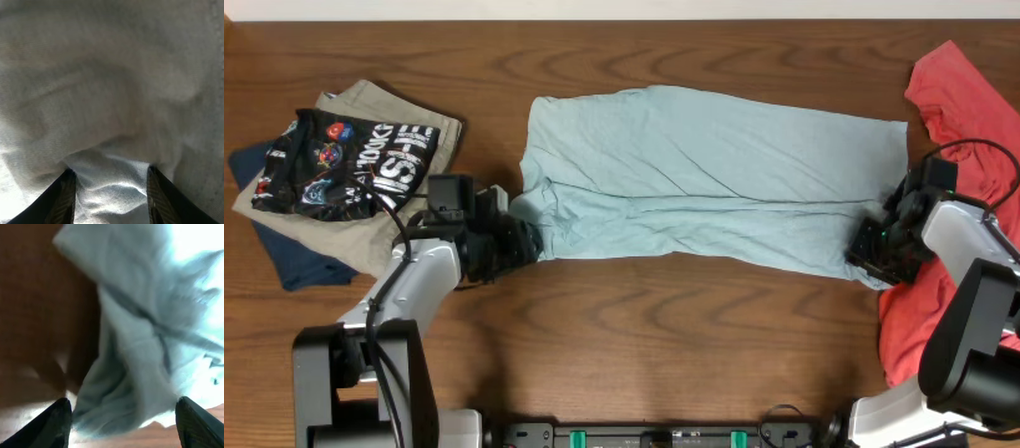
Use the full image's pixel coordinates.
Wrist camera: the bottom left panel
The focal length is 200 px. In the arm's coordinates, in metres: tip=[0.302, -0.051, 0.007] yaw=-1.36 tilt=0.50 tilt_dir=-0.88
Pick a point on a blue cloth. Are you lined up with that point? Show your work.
Blue cloth: pixel (129, 392)
Spot straight below the gripper: (113, 397)
Gap right in the picture ≈ 0.008 m
Gap up in the picture ≈ 0.002 m
Picture right, in the arm's axes = (cos(yaw), sin(yaw)) = (cos(-1.36), sin(-1.36)) = (0.209, -0.978)
Picture up, in the arm's axes = (-sin(yaw), cos(yaw)) = (0.978, 0.209)
Move = gap right * picture right + gap up * picture up = 0.008 * (0.209, -0.978) + 0.002 * (0.978, 0.209) = (0.004, -0.007) m
New position = tip + move = (0.302, -0.051) + (0.004, -0.007) = (0.306, -0.058) m
Length of the move = sqrt(0.004^2 + (-0.007)^2) = 0.008 m
Lined up (within 0.02 m)? 0.008 < 0.02, so yes
